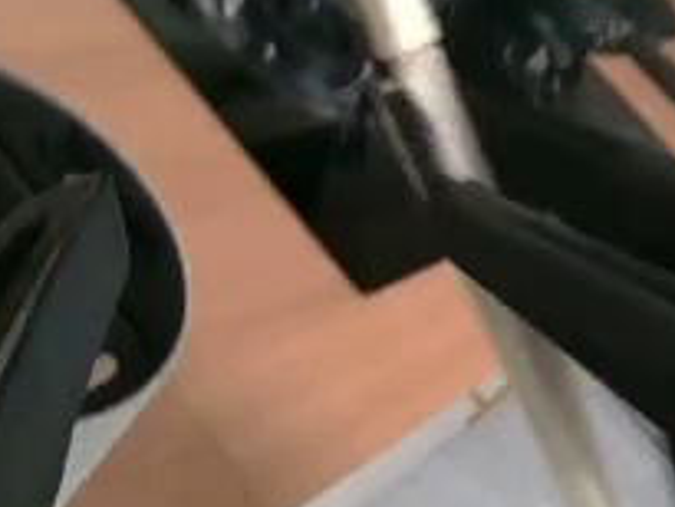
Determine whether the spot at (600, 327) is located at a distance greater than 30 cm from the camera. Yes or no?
No.
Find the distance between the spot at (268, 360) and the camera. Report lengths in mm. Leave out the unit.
629
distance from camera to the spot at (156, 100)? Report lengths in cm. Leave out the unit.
73.4
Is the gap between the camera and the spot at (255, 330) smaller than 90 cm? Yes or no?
Yes.
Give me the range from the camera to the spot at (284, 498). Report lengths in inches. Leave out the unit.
22.2
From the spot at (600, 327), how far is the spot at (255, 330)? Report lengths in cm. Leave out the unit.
45.9
